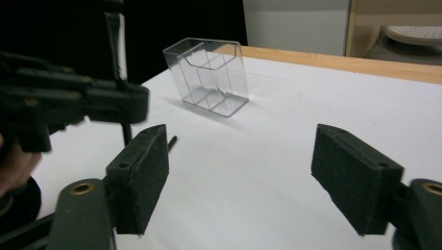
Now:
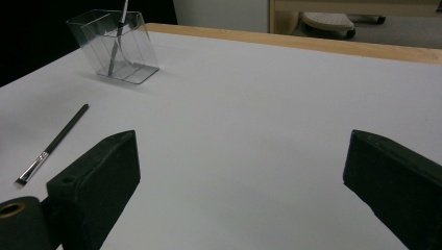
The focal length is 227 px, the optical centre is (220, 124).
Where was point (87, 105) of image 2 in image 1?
[175, 137]
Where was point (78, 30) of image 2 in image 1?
[173, 59]
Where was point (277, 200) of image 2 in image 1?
out of view
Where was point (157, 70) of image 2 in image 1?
[247, 101]
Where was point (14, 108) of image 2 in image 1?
[109, 132]
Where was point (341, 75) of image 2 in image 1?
out of view
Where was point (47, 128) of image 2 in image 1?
hidden
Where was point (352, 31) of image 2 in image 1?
out of view
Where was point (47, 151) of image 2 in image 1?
hidden
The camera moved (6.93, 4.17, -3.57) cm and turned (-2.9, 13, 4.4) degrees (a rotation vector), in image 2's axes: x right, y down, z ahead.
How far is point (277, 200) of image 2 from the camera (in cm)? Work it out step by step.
Same point in image 1: out of view, so can't triangulate
Estimated depth ≈ 20.8 cm
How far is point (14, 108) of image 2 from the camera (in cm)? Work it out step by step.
Same point in image 1: (109, 132)
Lens distortion: small
Without the rotation = (109, 132) rotated by (2.9, -13, -4.4) degrees = (37, 133)
Shift in y = 133 - 108 = 25 px
Pixels from centre = 133 - 124 = 9 px
Depth = (focal length * move down - pixels from centre * move ahead) / shift = (227 * 4.17 - 9 * (-3.57)) / 25 = (946.59 - (-32.13)) / 25 = 978.72 / 25 = 39.1 cm
